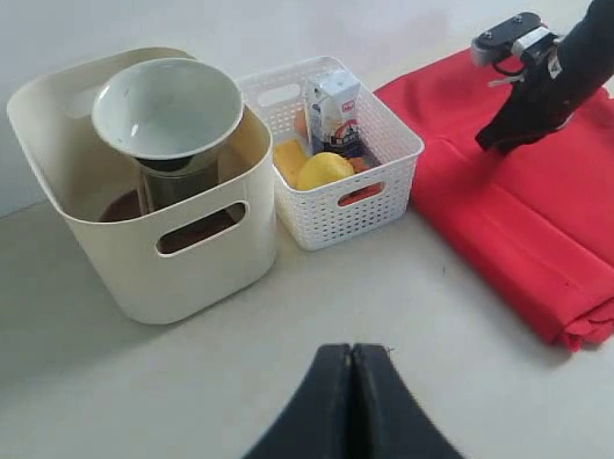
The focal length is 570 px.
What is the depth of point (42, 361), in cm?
49.7
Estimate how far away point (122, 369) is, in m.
0.489
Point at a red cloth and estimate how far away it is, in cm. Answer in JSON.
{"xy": [597, 221], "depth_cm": 59.3}
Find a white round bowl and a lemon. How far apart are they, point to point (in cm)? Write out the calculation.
White round bowl: at (163, 109), depth ≈ 54.6 cm
Lemon: at (327, 167), depth ≈ 58.3 cm
Difference in the image plane ≈ 16.3 cm
Depth difference = 58.3 − 54.6 = 3.7 cm
Straight-line distance = √(difference in the image plane² + depth difference²) = √(16.3² + 3.7²) = 16.7 cm
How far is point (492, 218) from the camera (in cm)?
59.1
